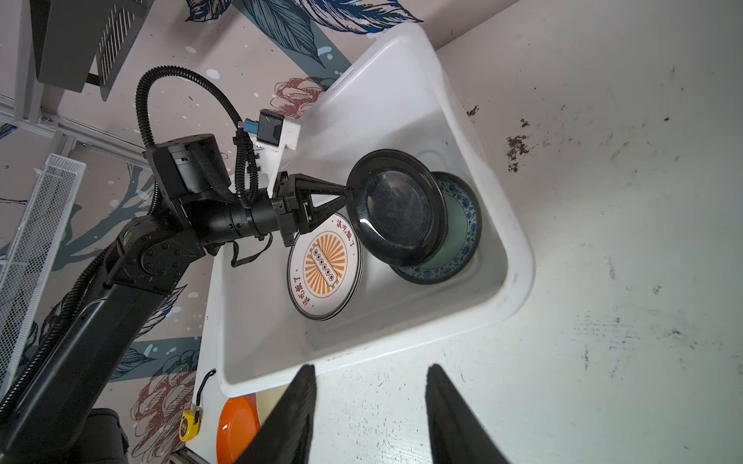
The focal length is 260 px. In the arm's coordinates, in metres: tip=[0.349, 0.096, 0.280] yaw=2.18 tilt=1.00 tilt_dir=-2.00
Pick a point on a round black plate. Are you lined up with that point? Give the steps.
Round black plate: at (398, 206)
Spot straight below the gripper: (513, 342)
Gap right in the picture ≈ -0.094 m
Gap up in the picture ≈ 0.155 m
Picture right, in the arm's axes = (cos(yaw), sin(yaw)) = (cos(2.18), sin(2.18)) = (-0.572, 0.820)
Picture up, in the arm's axes = (-sin(yaw), cos(yaw)) = (-0.820, -0.572)
Move = gap right · picture right + gap up · picture up = -0.094 · (-0.572, 0.820) + 0.155 · (-0.820, -0.572) = (-0.073, -0.166) m
New position = tip + move = (0.349, 0.096) + (-0.073, -0.166) = (0.276, -0.070) m
Distance to move = √((-0.073)² + (-0.166)²) = 0.181 m
Lined up (within 0.02 m)? 0.181 ≥ 0.02, so no
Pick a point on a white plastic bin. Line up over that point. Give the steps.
White plastic bin: at (520, 257)
Spot straight below the gripper: (513, 342)
Gap right in the picture ≈ 0.041 m
Gap up in the picture ≈ 0.058 m
Picture right, in the arm's axes = (cos(yaw), sin(yaw)) = (cos(2.18), sin(2.18)) = (-0.572, 0.820)
Picture up, in the arm's axes = (-sin(yaw), cos(yaw)) = (-0.820, -0.572)
Move = gap right · picture right + gap up · picture up = 0.041 · (-0.572, 0.820) + 0.058 · (-0.820, -0.572) = (-0.071, 0.000) m
New position = tip + move = (0.349, 0.096) + (-0.071, 0.000) = (0.278, 0.096) m
Distance to move = √((-0.071)² + 0.000²) = 0.071 m
Lined up already (within 0.02 m)? 0.071 ≥ 0.02, so no
